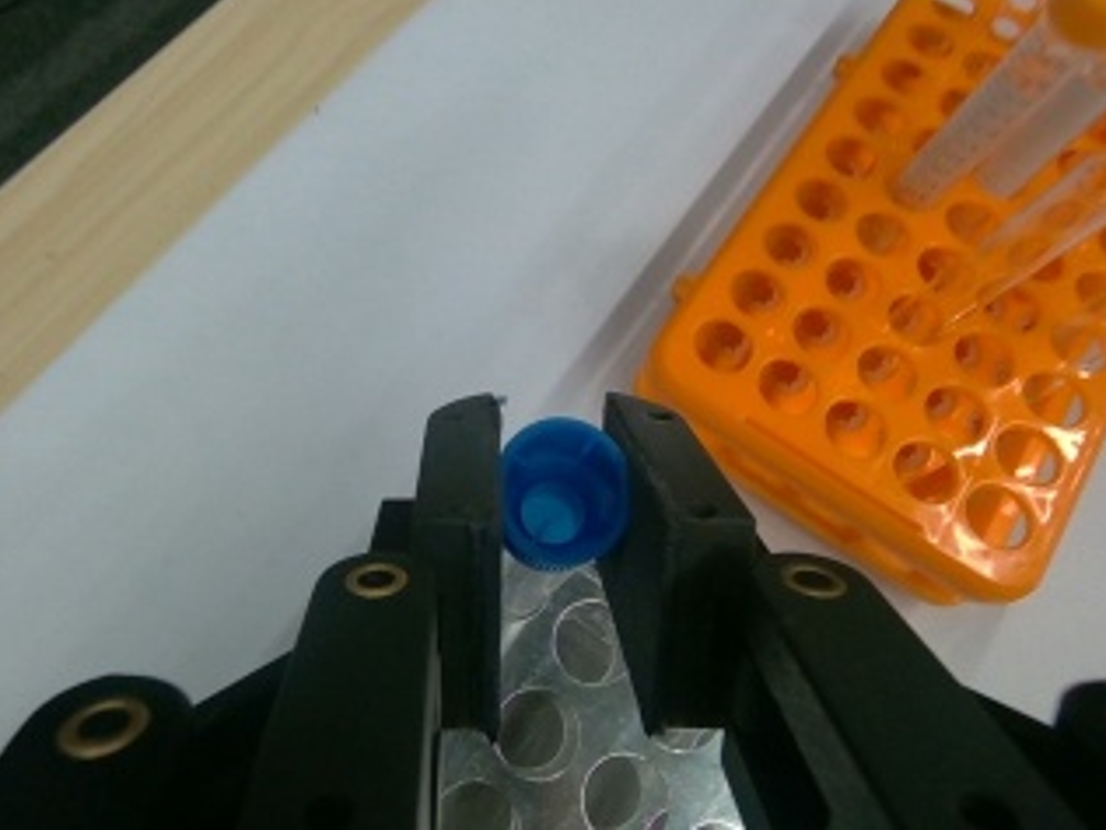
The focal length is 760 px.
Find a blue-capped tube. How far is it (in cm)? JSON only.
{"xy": [561, 499], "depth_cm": 9.6}
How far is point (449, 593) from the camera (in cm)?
7.9
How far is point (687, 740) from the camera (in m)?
0.168
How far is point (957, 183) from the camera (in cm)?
25.4
